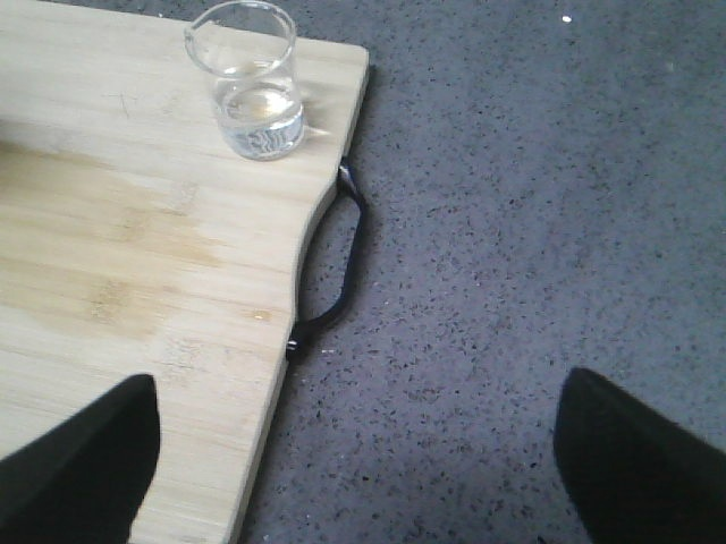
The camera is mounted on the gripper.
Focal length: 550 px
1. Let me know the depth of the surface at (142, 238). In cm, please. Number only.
26.3
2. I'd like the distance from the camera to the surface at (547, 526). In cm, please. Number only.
22.0
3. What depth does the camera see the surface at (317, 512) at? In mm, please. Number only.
221
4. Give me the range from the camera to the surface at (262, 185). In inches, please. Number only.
11.0
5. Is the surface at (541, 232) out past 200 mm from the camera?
Yes
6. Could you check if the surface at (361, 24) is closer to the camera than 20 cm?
No
